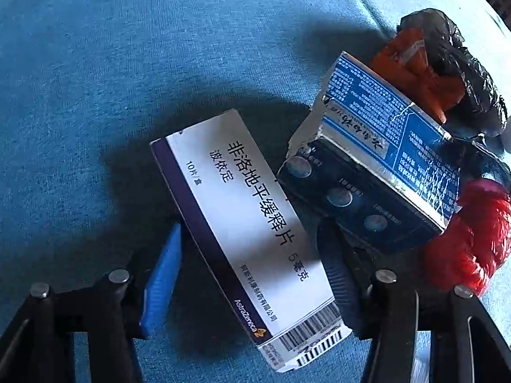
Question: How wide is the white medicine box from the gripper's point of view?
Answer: Around 0.039 m

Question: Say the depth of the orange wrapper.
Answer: Around 0.145 m

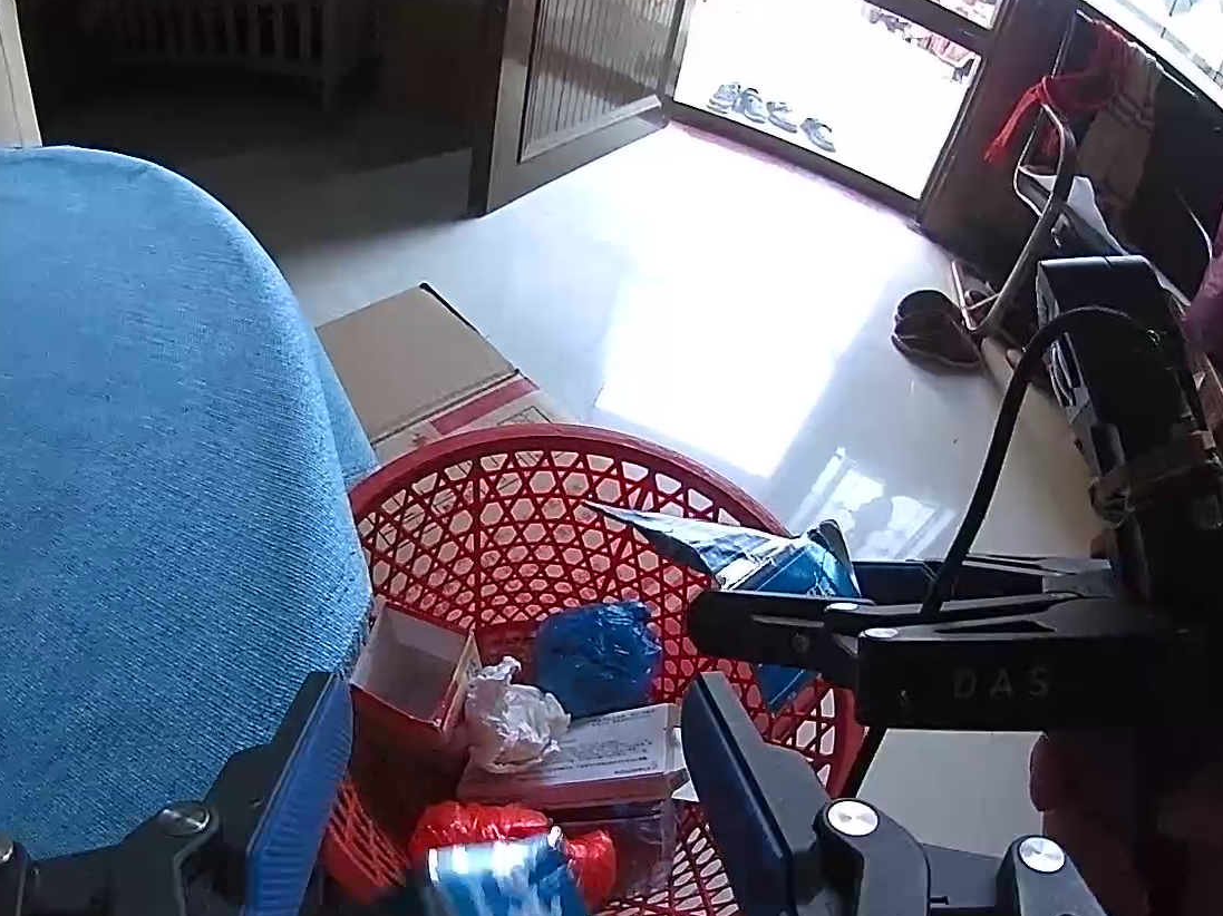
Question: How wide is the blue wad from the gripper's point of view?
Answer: Around 0.068 m

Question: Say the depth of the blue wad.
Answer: Around 0.328 m

